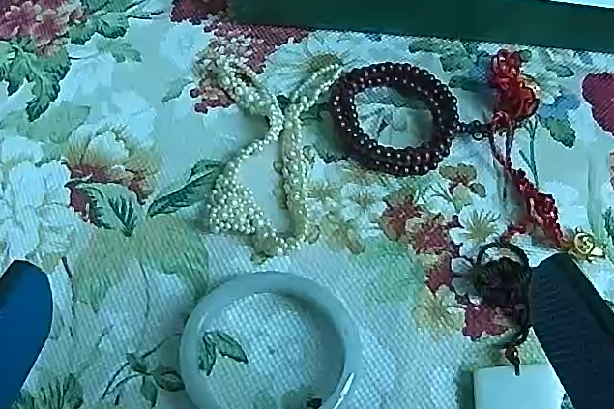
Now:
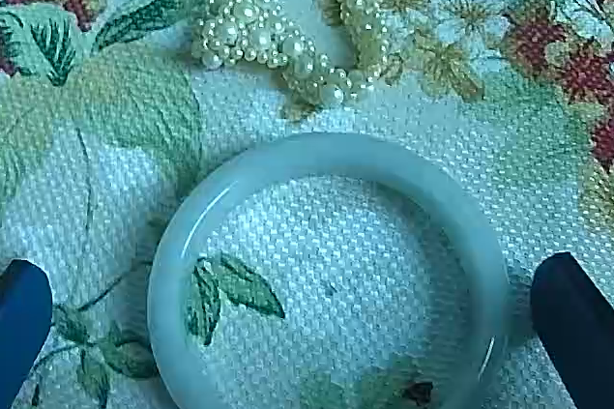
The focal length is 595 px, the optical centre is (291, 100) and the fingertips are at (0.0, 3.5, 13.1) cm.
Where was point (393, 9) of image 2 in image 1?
[317, 198]
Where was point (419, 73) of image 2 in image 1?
[328, 237]
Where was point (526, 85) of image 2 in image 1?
[390, 244]
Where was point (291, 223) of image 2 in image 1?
[253, 316]
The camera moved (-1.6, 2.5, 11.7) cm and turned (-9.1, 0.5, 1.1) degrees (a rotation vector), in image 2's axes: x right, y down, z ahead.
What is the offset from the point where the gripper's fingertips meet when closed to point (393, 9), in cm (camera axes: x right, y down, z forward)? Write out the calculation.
Match in image 1: (317, 198)
Lens distortion: small
Corrected for the turn = (317, 198) rotated by (9.1, -0.5, -1.1) degrees = (312, 102)
Parallax in y = 102 - 9 = 93 px
Pixels from centre = 102 - 100 = 2 px
Depth = (focal length * move down - pixels from centre * move ahead) / parallax = (595 * 2.5 - 2 * 11.7) / 93 = (1487.5 - 23.4) / 93 = 1464.1 / 93 = 15.7 cm
Right of the camera = (x - centre x) * depth / focal length = (393 - 291) * 15.7 / 595 = 2.7 cm
Down from the camera = (y - centre y) * depth / focal length = (9 - 100) * 15.7 / 595 = -2.4 cm
Offset = (right, down, depth) - fingertips = (2.7, -2.4, 15.7) - (0.0, 3.5, 13.1) = (2.7, -5.9, 2.6) cm
Between the fingers? no
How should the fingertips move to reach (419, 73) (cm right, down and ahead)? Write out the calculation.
Match in image 1: (328, 237)
Lens distortion: small
Corrected for the turn = (328, 237) rotated by (9.1, -0.5, -1.1) degrees = (324, 140)
Parallax in x = 324 - 419 = -95 px
Pixels from centre = 324 - 291 = 33 px
Depth = (focal length * move right - pixels from centre * move ahead) / parallax = (595 * (-1.6) - 33 * 11.7) / (-95) = (-952 - 386.1) / (-95) = -1338.1 / (-95) = 14.1 cm
Right of the camera = (x - centre x) * depth / focal length = (419 - 291) * 14.1 / 595 = 3.0 cm
Down from the camera = (y - centre y) * depth / focal length = (73 - 100) * 14.1 / 595 = -0.6 cm
Offset = (right, down, depth) - fingertips = (3.0, -0.6, 14.1) - (0.0, 3.5, 13.1) = (3.0, -4.1, 1.0) cm
Between the fingers? no
